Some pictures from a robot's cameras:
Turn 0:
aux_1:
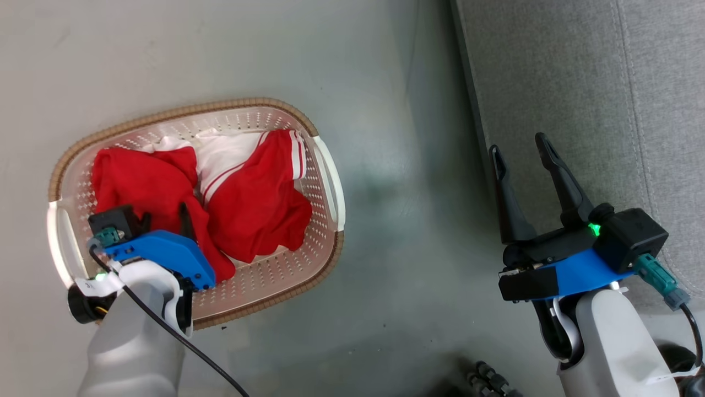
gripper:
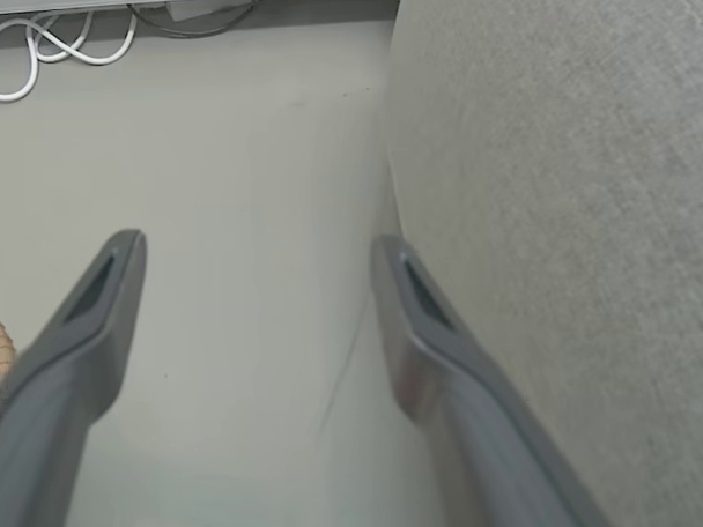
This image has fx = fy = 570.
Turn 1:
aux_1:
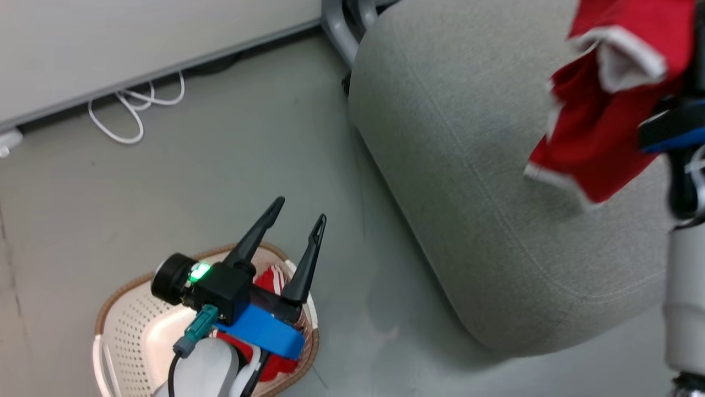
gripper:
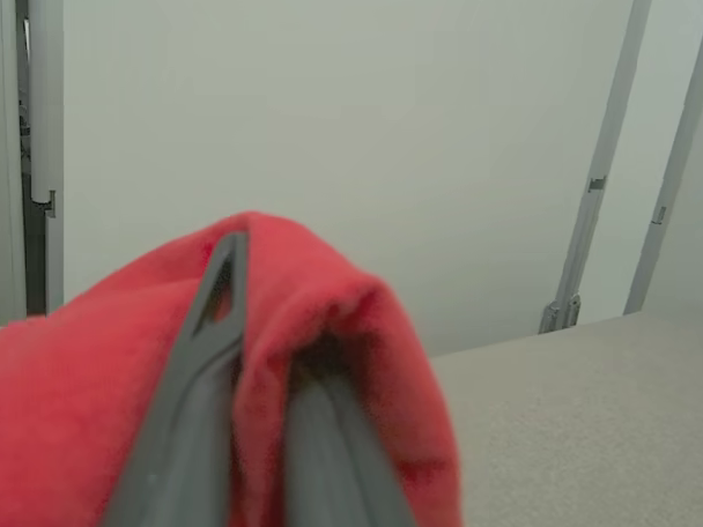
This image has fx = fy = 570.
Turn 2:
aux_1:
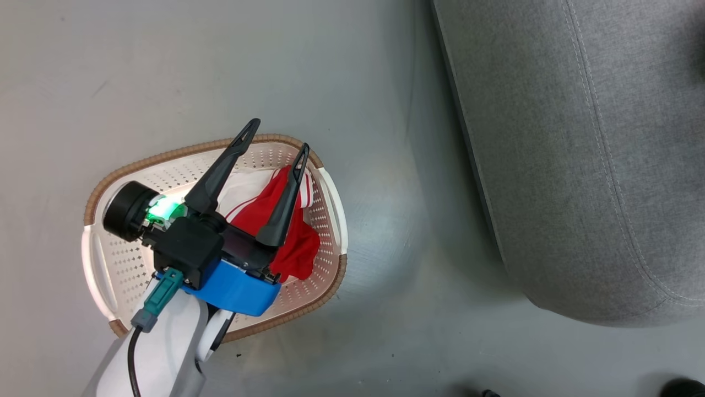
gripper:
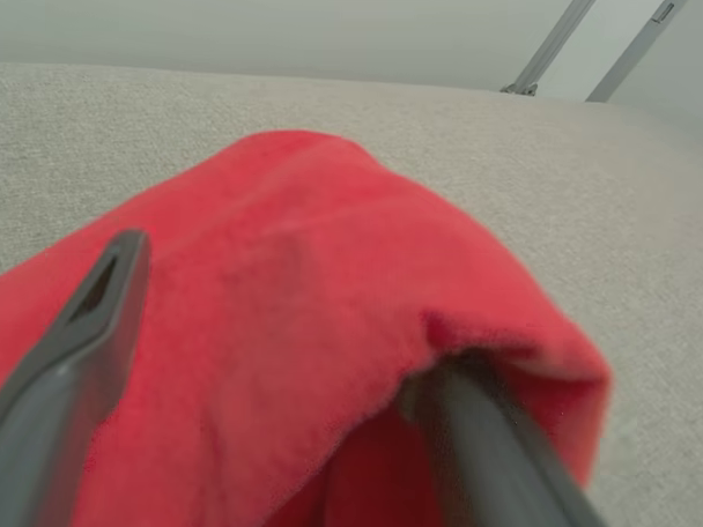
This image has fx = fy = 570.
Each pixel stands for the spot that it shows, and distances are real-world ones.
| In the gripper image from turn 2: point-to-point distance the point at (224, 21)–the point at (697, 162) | 22.7 inches. |
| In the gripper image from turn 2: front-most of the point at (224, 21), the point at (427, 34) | The point at (224, 21). |
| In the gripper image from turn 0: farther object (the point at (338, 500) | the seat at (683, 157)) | The point at (338, 500). |
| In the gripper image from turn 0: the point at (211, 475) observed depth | 15.8 inches. |
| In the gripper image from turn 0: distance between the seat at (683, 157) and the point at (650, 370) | 2.1 inches. |
